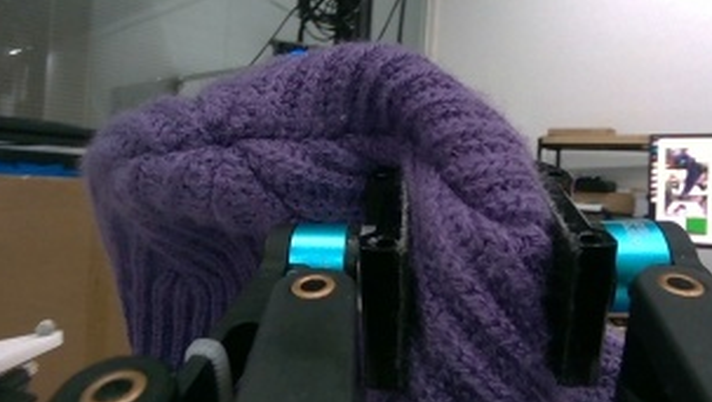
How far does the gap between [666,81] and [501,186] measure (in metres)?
3.444

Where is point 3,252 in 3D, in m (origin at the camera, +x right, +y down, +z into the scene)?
(-0.927, 0.135, 1.458)

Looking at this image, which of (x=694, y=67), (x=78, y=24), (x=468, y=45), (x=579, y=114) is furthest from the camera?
(x=468, y=45)

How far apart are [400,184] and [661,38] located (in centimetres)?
350.4

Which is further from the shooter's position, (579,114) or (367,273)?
(579,114)

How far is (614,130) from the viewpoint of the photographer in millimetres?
2935

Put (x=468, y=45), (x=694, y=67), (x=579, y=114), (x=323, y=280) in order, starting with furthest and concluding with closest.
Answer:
(x=468, y=45) > (x=579, y=114) > (x=694, y=67) > (x=323, y=280)

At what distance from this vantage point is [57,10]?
7.817ft

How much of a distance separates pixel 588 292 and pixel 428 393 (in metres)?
0.029

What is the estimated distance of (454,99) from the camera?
0.291 feet

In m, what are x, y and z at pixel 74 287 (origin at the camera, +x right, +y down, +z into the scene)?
(-0.795, 0.246, 1.548)

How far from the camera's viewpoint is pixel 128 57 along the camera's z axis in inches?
100.27

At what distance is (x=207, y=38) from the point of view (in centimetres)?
275.5

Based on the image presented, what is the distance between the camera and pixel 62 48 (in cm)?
240.2

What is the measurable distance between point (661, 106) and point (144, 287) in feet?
11.225

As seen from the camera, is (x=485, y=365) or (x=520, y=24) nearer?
(x=485, y=365)

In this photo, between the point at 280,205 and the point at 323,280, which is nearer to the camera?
the point at 323,280

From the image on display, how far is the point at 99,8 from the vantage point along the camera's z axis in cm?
247.6

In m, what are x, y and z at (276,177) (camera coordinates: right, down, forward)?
(-0.016, -0.005, 0.104)

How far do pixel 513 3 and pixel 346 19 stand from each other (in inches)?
102.64

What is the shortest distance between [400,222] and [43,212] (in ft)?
5.448

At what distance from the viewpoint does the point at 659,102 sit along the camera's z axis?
2.919 meters

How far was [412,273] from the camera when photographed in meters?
0.083
